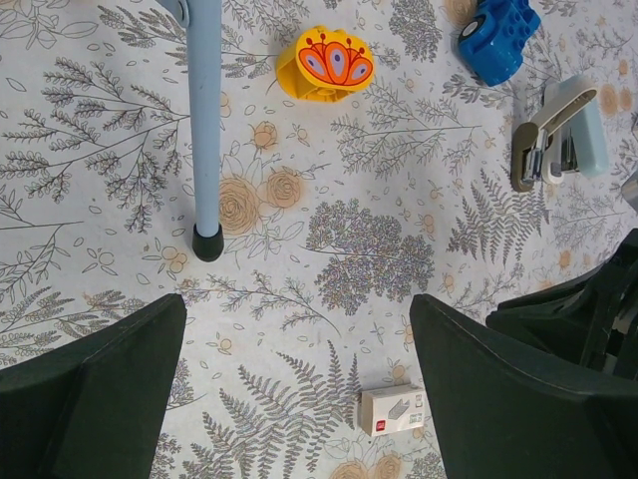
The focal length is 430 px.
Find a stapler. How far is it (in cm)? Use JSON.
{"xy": [557, 142], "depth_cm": 42.9}
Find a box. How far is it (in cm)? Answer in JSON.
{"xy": [393, 404], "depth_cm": 34.0}
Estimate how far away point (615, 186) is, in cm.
52.7
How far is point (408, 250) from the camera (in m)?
0.37
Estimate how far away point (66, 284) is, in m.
0.24
